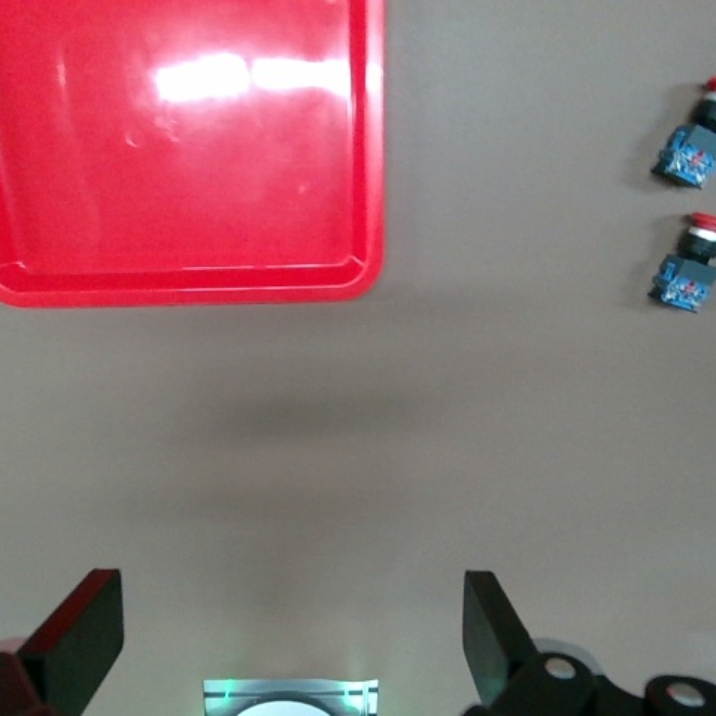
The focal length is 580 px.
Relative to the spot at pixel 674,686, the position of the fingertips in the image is higher.
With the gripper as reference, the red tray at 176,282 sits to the left.
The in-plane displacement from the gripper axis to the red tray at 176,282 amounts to 11.9 cm left and 10.2 cm up.
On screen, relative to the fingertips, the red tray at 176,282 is higher.
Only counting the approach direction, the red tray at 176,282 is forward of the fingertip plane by 32.6 cm.
